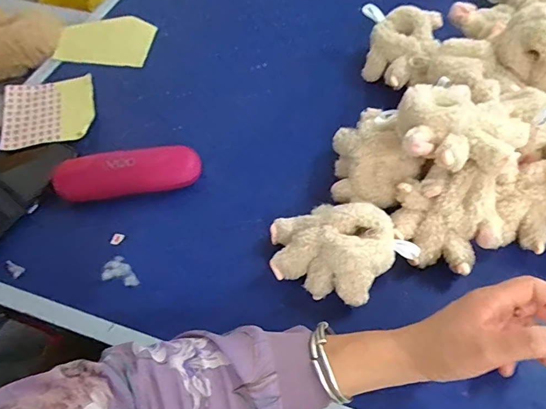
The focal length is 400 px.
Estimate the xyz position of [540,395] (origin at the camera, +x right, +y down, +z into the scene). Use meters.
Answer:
(0.242, 0.172, 0.316)

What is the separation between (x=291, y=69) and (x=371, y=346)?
0.414 metres

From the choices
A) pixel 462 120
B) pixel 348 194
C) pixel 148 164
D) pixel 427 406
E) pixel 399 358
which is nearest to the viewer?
pixel 399 358

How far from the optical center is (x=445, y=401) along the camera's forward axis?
1.049 ft

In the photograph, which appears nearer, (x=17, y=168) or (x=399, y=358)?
(x=399, y=358)

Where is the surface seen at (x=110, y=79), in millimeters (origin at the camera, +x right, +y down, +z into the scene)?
(-207, -160, 601)

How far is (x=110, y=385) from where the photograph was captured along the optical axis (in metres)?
0.299

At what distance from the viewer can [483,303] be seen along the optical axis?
0.290 m

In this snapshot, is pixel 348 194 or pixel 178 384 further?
pixel 348 194

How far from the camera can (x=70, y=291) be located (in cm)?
42.7

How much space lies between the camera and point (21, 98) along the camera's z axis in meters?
0.575

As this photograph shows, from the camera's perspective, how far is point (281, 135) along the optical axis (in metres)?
0.528

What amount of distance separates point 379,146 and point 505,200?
0.467 feet

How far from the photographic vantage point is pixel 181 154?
0.479 meters

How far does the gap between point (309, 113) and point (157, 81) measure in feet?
0.672

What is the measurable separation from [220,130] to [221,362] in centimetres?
30.7

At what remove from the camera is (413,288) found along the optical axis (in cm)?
38.7

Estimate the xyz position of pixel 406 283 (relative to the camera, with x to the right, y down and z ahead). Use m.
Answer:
(0.136, 0.081, 0.389)

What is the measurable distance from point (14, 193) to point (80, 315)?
0.172 metres

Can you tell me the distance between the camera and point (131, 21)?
0.641m

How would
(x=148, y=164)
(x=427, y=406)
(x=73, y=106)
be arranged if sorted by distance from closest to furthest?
(x=427, y=406)
(x=148, y=164)
(x=73, y=106)

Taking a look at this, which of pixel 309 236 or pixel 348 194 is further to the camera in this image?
pixel 348 194

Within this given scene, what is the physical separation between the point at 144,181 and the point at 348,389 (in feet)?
1.020
